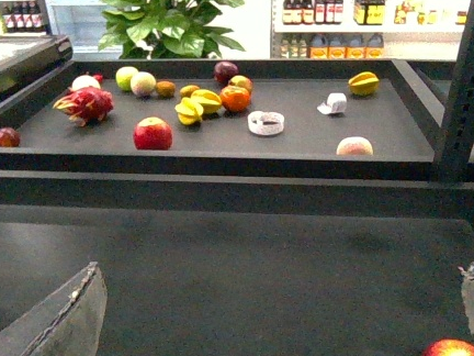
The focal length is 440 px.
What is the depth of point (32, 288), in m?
0.699
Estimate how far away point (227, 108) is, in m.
1.312
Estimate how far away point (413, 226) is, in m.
0.817
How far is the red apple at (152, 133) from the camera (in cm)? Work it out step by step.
Actual size ≈ 9.3 cm
Edges: (133, 133), (171, 133)
Size in pixels = 171 - 133 = 38 px
Depth = focal length × actual size / size in pixels = 440 × 9.3 / 38 = 107.7 cm
